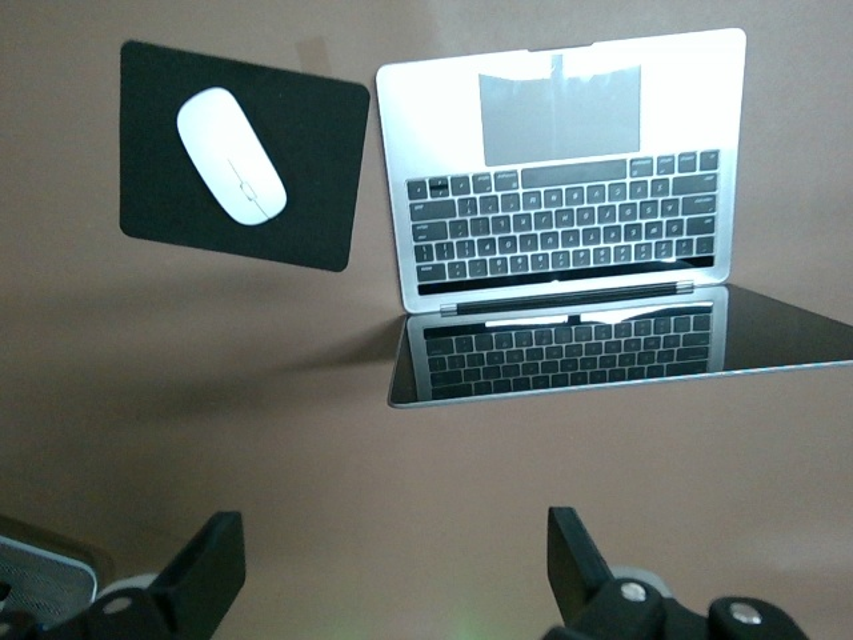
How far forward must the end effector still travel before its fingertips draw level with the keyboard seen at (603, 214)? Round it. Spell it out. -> Thirty centimetres.
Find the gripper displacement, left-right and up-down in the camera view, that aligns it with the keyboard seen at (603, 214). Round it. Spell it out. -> Right: sixteen centimetres, up: thirteen centimetres.
